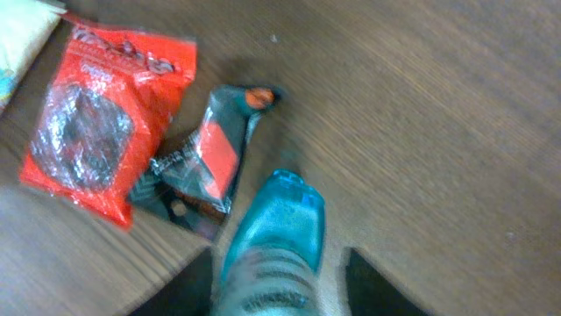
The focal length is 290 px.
Q: Compute the distance along the gripper's forward axis from the finger tips to the packet located at (125, 75).
a) 3.7 in
b) 5.7 in
A: b
Q: Tell me the sideways distance I'd have to cover to line up with the packet located at (125, 75).
a) left by 4.5 in
b) right by 4.5 in
A: a
Q: In the gripper frame, how far must I translate up or down so I'm aligned with the packet located at (125, 75)?
a) up by 1.5 in
b) down by 1.5 in
A: a
